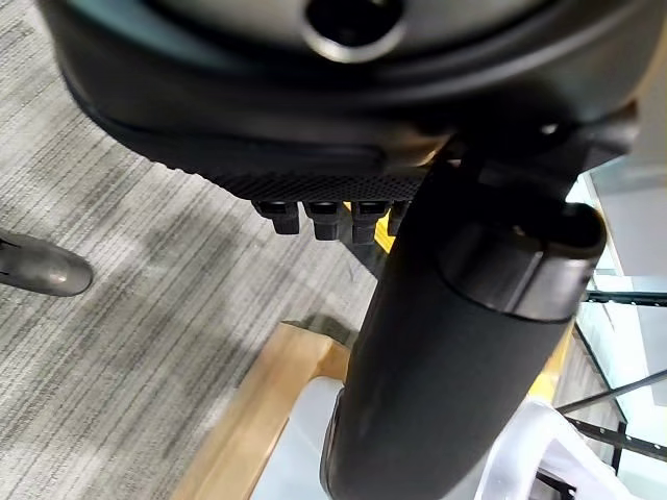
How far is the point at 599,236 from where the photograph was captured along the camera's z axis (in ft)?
0.177

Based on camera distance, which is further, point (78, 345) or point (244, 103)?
point (78, 345)

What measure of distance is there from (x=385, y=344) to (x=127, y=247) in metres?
0.525

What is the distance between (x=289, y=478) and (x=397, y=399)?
41.0 centimetres

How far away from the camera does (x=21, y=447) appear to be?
0.398 m

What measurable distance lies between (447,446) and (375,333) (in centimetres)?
3.4

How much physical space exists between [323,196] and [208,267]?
1.653ft

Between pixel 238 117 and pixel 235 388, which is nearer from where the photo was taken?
pixel 238 117

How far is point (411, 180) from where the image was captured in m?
0.083

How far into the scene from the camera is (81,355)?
439mm

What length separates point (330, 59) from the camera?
44 mm

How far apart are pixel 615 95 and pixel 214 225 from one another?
1.879 feet

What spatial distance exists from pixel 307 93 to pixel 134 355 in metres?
0.557

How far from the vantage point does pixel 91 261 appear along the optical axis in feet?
1.463

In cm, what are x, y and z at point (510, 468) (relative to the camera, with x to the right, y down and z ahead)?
(12.2, 15.6, 23.7)

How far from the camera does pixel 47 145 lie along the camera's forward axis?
0.420 metres

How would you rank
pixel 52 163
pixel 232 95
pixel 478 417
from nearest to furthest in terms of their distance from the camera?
1. pixel 232 95
2. pixel 478 417
3. pixel 52 163

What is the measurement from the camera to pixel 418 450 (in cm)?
8.1

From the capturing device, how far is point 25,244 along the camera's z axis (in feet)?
1.284

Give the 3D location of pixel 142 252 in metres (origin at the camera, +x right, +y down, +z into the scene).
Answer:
(-0.314, -0.013, 0.483)

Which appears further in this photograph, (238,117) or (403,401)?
(403,401)

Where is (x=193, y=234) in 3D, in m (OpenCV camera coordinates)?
(-0.257, -0.044, 0.526)

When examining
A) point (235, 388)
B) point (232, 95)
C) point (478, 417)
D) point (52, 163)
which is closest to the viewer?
point (232, 95)
